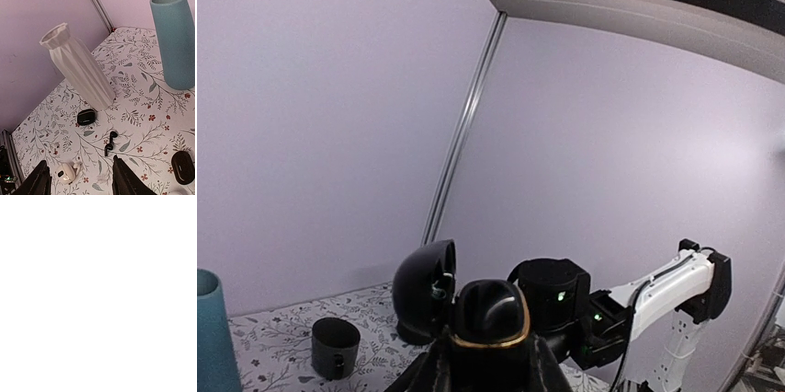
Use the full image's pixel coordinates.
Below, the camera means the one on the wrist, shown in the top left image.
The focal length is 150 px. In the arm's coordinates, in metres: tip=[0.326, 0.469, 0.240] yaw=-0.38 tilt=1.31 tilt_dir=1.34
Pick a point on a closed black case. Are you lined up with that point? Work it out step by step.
Closed black case: pixel (86, 116)
Going straight down, the gripper lands at: (139, 189)
Gap right in the picture: about -0.091 m
Gap up in the picture: about 0.207 m
Picture right, in the arm's axes = (cos(yaw), sin(yaw)) = (cos(-0.38), sin(-0.38)) = (0.929, -0.371)
Picture up, in the arm's axes = (-sin(yaw), cos(yaw)) = (0.371, 0.929)
Move = gap right * picture right + gap up * picture up = -0.091 * (0.929, -0.371) + 0.207 * (0.371, 0.929) = (-0.008, 0.226) m
Target = tip + move = (0.326, 0.469) + (-0.008, 0.226) = (0.318, 0.695) m
Distance to move = sqrt((-0.008)^2 + 0.226^2) = 0.226 m
Lined up (within 0.02 m)? 0.226 >= 0.02, so no
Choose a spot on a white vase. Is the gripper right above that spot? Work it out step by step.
White vase: pixel (78, 72)
Going straight down, the gripper lands at: (139, 189)
Gap right in the picture: about -0.039 m
Gap up in the picture: about 0.218 m
Picture right, in the arm's axes = (cos(yaw), sin(yaw)) = (cos(-0.38), sin(-0.38)) = (0.929, -0.371)
Picture up, in the arm's axes = (-sin(yaw), cos(yaw)) = (0.371, 0.929)
Move = gap right * picture right + gap up * picture up = -0.039 * (0.929, -0.371) + 0.218 * (0.371, 0.929) = (0.045, 0.217) m
Target = tip + move = (0.326, 0.469) + (0.045, 0.217) = (0.371, 0.686) m
Distance to move = sqrt(0.045^2 + 0.217^2) = 0.222 m
Lined up (within 0.02 m)? 0.222 >= 0.02, so no
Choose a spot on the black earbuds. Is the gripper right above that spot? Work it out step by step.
Black earbuds: pixel (110, 142)
Going straight down, the gripper lands at: (139, 189)
Gap right in the picture: about -0.044 m
Gap up in the picture: about 0.123 m
Picture right, in the arm's axes = (cos(yaw), sin(yaw)) = (cos(-0.38), sin(-0.38)) = (0.929, -0.371)
Picture up, in the arm's axes = (-sin(yaw), cos(yaw)) = (0.371, 0.929)
Move = gap right * picture right + gap up * picture up = -0.044 * (0.929, -0.371) + 0.123 * (0.371, 0.929) = (0.005, 0.131) m
Target = tip + move = (0.326, 0.469) + (0.005, 0.131) = (0.331, 0.600) m
Distance to move = sqrt(0.005^2 + 0.131^2) = 0.131 m
Lined up (within 0.02 m)? 0.131 >= 0.02, so no
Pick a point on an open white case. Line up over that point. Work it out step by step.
Open white case: pixel (65, 172)
Going straight down, the gripper lands at: (139, 189)
Gap right in the picture: about -0.156 m
Gap up in the picture: about 0.065 m
Picture right, in the arm's axes = (cos(yaw), sin(yaw)) = (cos(-0.38), sin(-0.38)) = (0.929, -0.371)
Picture up, in the arm's axes = (-sin(yaw), cos(yaw)) = (0.371, 0.929)
Move = gap right * picture right + gap up * picture up = -0.156 * (0.929, -0.371) + 0.065 * (0.371, 0.929) = (-0.121, 0.118) m
Target = tip + move = (0.326, 0.469) + (-0.121, 0.118) = (0.205, 0.587) m
Distance to move = sqrt((-0.121)^2 + 0.118^2) = 0.169 m
Lined up to begin with (within 0.02 m)? 0.169 >= 0.02, so no
